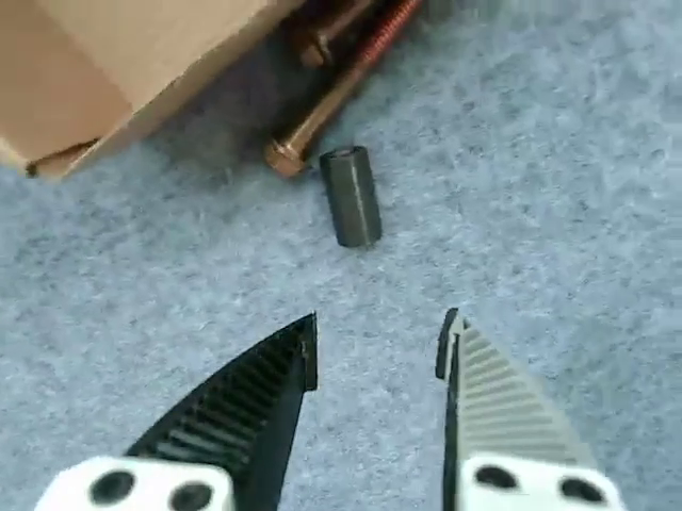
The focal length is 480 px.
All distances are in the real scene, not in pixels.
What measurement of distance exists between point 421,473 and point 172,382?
0.126 meters

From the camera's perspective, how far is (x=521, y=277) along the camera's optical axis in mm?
188

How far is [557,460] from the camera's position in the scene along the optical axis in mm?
78

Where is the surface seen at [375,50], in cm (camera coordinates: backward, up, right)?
(-15.1, 6.2, 1.3)

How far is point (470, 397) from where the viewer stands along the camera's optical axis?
93 millimetres

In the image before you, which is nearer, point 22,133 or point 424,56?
point 22,133

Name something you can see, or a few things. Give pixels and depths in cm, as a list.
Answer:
- cardboard box [97, 64]: 15.8 cm
- loose black sleeve [352, 196]: 16.4 cm

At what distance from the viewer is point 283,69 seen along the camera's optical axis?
0.527ft

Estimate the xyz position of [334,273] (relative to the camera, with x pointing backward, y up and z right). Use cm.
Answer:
(-19.2, -0.9, 0.1)

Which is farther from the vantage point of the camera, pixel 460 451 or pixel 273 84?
pixel 273 84

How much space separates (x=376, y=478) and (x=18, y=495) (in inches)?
7.46

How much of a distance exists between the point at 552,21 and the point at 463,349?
108 millimetres

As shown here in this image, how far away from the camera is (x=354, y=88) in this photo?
0.530ft

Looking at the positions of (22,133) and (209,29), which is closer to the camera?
(22,133)

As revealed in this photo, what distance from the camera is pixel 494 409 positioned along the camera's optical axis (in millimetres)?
90

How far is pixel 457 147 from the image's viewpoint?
168 millimetres

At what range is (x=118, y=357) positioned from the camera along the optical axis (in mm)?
214

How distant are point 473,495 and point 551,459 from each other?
1.7 cm
